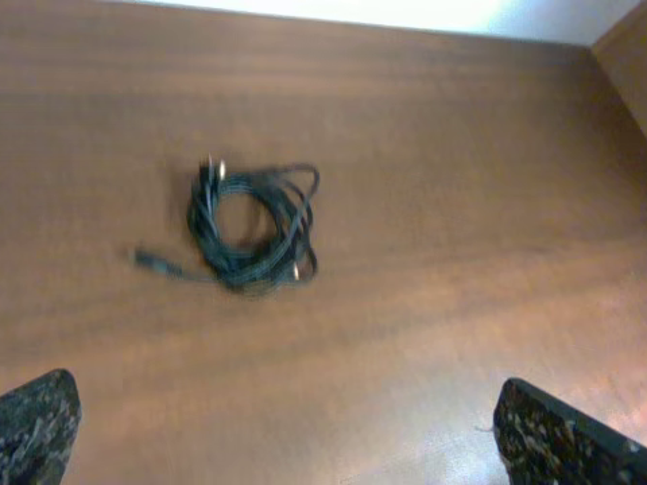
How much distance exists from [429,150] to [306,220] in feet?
0.809

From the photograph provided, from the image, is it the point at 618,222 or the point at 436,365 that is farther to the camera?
the point at 618,222

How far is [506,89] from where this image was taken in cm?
77.3

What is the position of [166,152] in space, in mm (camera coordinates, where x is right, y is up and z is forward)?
(-170, 97, 463)

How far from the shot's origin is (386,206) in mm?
556

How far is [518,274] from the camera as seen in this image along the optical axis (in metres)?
0.600

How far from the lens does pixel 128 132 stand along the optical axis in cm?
45.5

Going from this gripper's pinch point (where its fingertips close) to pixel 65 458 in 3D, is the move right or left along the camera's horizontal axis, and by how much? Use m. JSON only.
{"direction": "left", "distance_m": 0.047}

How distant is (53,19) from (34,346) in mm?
369

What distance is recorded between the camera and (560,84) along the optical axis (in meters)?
0.852

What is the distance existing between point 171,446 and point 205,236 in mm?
190

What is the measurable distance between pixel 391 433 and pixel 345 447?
5.3 cm

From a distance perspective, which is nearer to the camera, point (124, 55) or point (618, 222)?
point (124, 55)

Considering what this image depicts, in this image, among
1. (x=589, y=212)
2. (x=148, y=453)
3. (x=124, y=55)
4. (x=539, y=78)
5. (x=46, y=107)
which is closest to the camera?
(x=148, y=453)

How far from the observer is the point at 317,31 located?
639mm

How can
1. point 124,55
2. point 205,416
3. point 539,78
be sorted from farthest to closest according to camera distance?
1. point 539,78
2. point 124,55
3. point 205,416

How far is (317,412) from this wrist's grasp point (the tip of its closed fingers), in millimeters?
349

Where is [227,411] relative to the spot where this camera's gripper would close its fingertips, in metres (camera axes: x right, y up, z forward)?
(-0.079, -0.117, 0.291)

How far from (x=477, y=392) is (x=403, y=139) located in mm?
340

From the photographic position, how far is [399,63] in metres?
0.684

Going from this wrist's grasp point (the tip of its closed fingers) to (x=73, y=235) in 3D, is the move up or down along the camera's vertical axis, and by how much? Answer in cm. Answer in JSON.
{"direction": "up", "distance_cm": 4.1}

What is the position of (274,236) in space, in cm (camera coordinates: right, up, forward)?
(-5.4, 0.6, 47.1)

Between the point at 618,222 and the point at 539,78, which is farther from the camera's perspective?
the point at 539,78

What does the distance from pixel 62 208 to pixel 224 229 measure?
0.155m

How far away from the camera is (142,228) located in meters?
0.420

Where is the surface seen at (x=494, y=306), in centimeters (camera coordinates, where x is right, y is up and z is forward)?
(21.2, -8.0, 56.1)

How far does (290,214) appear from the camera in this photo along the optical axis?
47.4 centimetres
